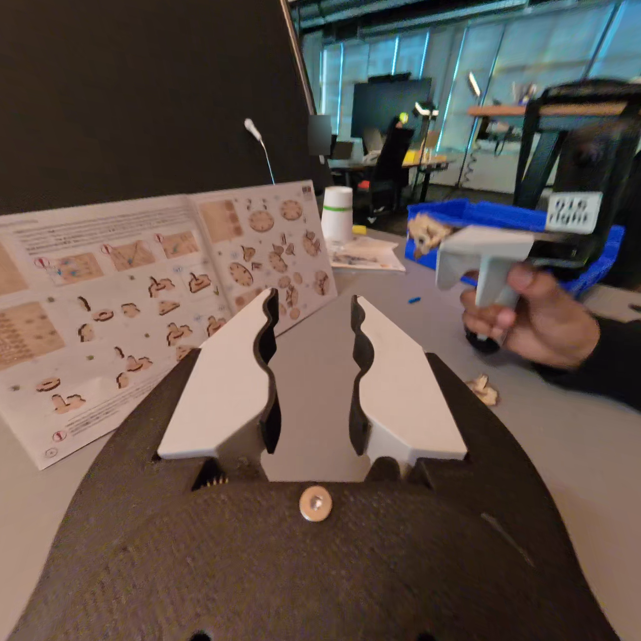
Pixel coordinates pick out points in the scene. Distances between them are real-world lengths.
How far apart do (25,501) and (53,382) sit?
0.08 meters

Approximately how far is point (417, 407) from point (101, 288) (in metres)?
0.25

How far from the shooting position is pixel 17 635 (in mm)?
39

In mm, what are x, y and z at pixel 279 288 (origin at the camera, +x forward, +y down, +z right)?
(335, -40, -51)

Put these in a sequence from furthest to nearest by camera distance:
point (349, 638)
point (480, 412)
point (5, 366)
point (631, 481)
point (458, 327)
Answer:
point (458, 327) > point (631, 481) > point (5, 366) > point (480, 412) > point (349, 638)

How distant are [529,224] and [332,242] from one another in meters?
0.40

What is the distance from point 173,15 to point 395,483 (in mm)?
412

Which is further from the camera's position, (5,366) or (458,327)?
(458,327)

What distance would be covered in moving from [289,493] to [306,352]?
0.26 meters

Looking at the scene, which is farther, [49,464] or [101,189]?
[101,189]

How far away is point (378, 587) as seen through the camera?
0.134 ft

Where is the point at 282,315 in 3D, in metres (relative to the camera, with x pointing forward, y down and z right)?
(0.340, -0.006, -0.047)

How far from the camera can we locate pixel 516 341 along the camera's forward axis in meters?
0.27

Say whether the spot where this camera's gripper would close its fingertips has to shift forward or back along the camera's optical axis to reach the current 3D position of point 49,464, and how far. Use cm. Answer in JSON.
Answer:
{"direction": "forward", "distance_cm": 4.4}

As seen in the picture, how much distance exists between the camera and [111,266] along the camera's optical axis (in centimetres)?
21.7

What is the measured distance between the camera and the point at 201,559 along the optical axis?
0.142 feet

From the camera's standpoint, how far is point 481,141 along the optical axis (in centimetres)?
156.4

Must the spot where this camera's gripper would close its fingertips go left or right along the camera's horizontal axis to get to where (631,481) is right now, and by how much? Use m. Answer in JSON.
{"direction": "right", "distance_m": 0.236}

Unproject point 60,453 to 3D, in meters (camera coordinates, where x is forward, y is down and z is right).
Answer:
(0.200, 0.099, -0.194)

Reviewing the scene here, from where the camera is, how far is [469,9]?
4.30 metres

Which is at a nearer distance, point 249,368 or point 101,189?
point 249,368

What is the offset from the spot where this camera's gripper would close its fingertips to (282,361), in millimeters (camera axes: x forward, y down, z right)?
(148, 60, -43)

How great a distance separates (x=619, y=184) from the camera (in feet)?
0.70

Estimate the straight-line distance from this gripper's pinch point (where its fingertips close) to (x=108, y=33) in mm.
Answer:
292

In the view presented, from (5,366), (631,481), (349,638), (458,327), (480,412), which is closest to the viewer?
(349,638)

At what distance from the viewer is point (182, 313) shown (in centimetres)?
25.7

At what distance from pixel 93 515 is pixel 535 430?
0.31m
